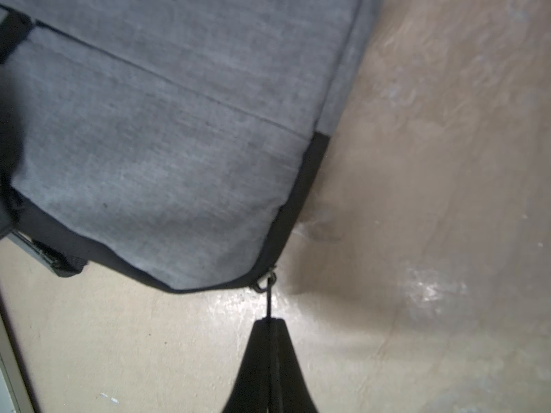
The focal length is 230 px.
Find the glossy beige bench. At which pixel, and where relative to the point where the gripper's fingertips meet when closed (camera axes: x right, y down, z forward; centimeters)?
(443, 179), offset (6.9, -6.0, -0.1)

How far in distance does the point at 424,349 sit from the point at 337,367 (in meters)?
0.04

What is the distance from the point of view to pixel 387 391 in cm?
11.3

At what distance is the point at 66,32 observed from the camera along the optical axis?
0.248 ft

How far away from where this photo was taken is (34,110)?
8.0 centimetres

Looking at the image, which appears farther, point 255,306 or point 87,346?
point 87,346

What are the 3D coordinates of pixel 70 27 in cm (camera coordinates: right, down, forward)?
(-6.9, -5.6, 7.5)

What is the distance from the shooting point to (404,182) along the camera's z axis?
0.10m

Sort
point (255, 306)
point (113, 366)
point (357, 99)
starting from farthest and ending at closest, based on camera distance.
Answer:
point (113, 366)
point (255, 306)
point (357, 99)

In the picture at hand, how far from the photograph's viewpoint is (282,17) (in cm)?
7.1

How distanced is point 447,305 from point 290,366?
0.08 meters

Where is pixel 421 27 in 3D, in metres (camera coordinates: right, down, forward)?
(0.055, -0.063, 0.088)

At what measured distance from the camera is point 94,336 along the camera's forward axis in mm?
160

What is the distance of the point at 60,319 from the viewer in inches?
6.57

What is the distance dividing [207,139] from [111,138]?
0.03m

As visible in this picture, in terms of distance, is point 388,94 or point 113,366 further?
point 113,366

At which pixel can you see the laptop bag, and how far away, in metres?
[157,160], 0.077 metres

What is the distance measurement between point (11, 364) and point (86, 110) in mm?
235

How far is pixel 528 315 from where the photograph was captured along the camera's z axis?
95mm
